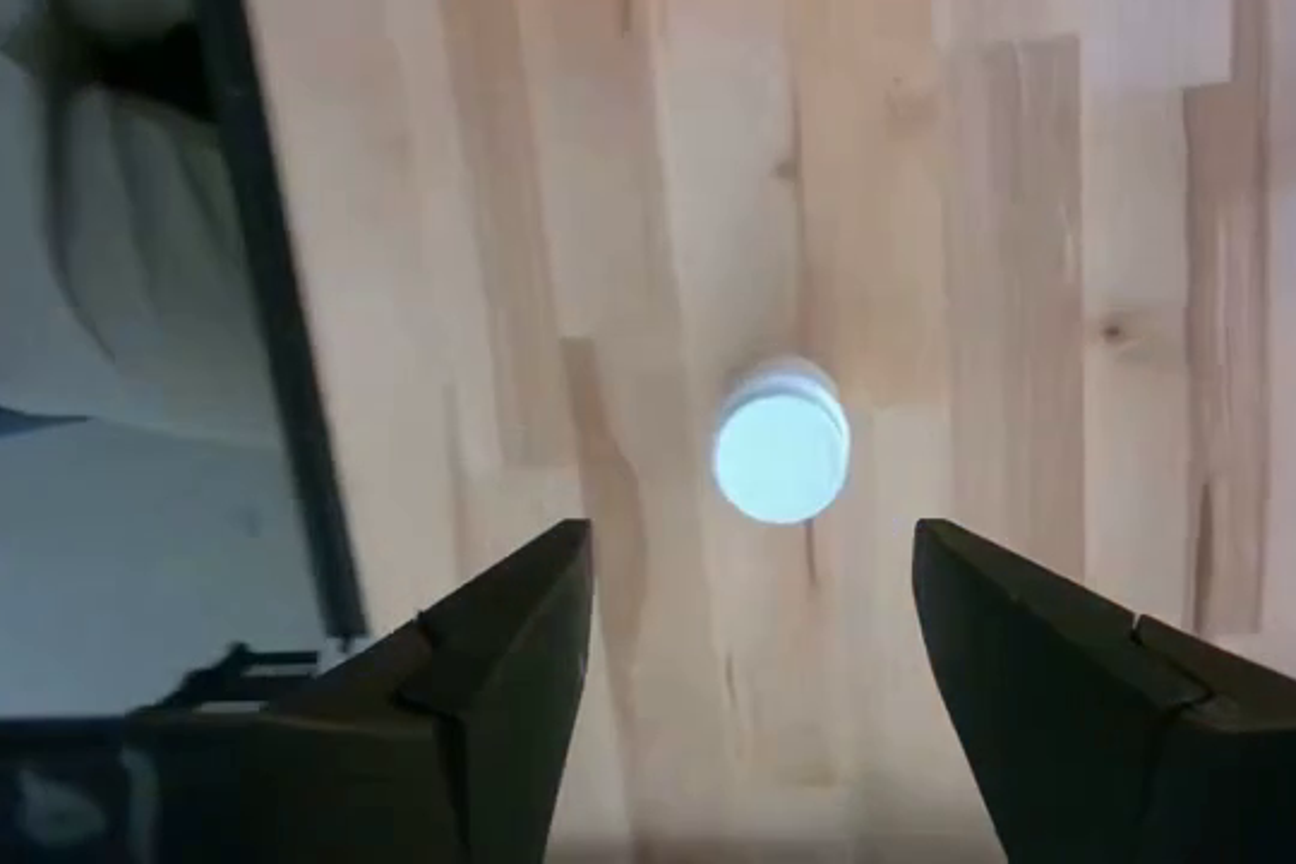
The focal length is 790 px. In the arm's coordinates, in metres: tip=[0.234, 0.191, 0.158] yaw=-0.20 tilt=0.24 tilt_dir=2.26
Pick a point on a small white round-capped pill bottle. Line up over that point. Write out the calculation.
Small white round-capped pill bottle: pixel (781, 452)
Spot straight below the gripper: (805, 419)
Gap right in the image: about -0.006 m
Gap up in the image: about -0.009 m
Image right, in the arm's axes = (cos(yaw), sin(yaw)) = (cos(-0.20), sin(-0.20)) = (0.980, -0.199)
Image up, in the arm's axes = (-sin(yaw), cos(yaw)) = (0.199, 0.980)
Move = gap right * image right + gap up * image up = -0.006 * (0.980, -0.199) + (-0.009) * (0.199, 0.980) = (-0.008, -0.008) m
Goal = tip + move = (0.234, 0.191) + (-0.008, -0.008) = (0.226, 0.183) m
Length of the move = sqrt((-0.008)^2 + (-0.008)^2) = 0.011 m
Lined up already (within 0.02 m)? 0.011 < 0.02, so yes
